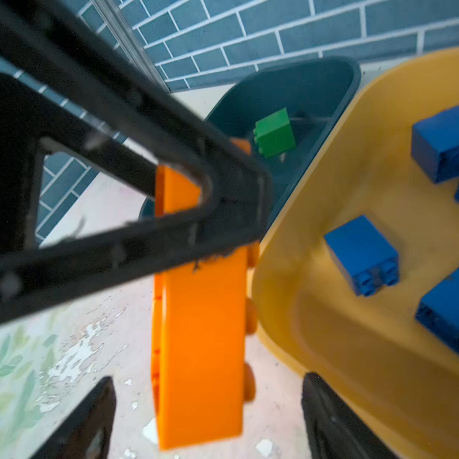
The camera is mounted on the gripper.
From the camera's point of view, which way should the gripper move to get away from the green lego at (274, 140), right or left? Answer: Left
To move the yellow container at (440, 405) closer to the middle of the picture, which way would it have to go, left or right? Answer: Left
